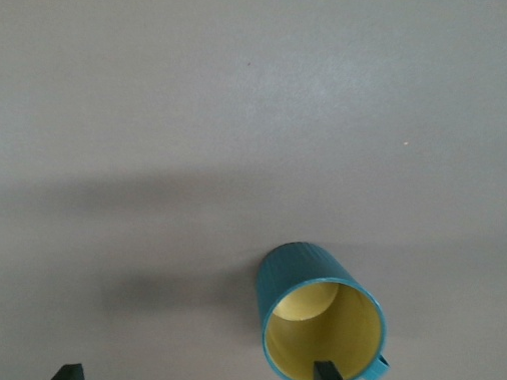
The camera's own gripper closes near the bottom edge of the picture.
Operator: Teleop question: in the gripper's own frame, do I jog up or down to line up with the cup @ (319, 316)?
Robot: down
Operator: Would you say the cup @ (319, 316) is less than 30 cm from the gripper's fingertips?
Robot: yes
